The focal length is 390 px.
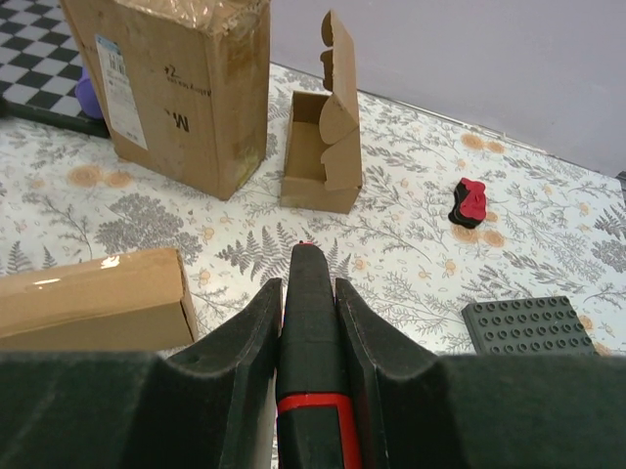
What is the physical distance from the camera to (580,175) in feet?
2.052

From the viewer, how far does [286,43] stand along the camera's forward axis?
27.00 inches

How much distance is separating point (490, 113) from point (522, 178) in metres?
0.138

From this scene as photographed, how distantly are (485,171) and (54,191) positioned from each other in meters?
0.598

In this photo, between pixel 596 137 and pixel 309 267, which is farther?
pixel 596 137

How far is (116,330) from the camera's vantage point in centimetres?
30.9

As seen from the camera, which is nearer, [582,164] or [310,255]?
[310,255]

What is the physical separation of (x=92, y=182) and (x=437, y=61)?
54.7cm

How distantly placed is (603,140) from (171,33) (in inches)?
26.48

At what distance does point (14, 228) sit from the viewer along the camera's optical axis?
0.421m

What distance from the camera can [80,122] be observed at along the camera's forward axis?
1.658ft

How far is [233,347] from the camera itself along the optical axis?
8.2 cm

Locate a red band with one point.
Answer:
(343, 411)

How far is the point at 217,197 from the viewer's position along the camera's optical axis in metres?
0.484

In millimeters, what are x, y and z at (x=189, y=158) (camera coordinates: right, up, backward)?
(-145, 93, -447)

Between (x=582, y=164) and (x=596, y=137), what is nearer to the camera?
(x=596, y=137)

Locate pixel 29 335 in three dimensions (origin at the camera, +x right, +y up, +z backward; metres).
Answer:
(-0.211, -0.072, -0.282)

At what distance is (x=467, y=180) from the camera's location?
1.789 feet
